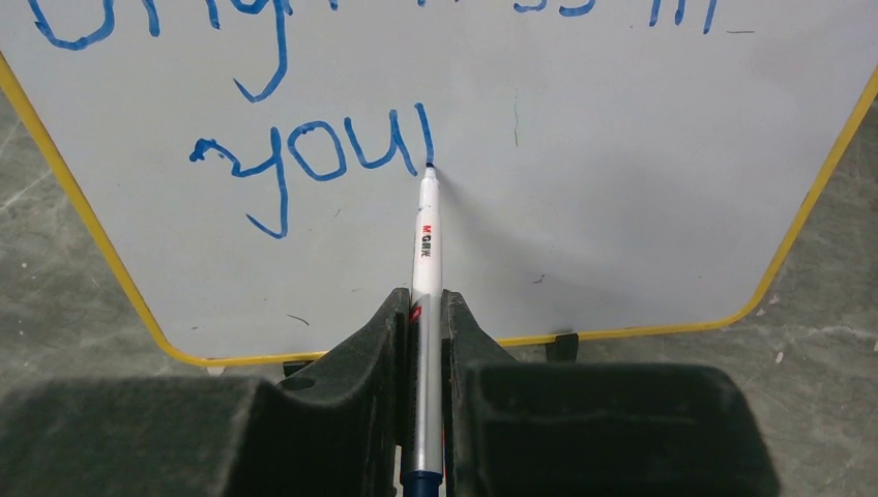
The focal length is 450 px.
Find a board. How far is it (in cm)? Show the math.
Pixel: (632, 126)
Edges: (61, 182), (824, 182)
Size in pixels = 824 − 61 = 763 px
True size ≈ 34.8 cm
Depth = focal length × true size / size in pixels = 450 × 34.8 / 763 = 20.5 cm
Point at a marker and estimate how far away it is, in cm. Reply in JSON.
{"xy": [421, 461], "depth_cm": 10.0}
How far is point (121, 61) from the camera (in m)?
0.162
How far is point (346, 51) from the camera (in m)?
0.166
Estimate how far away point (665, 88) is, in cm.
18.4
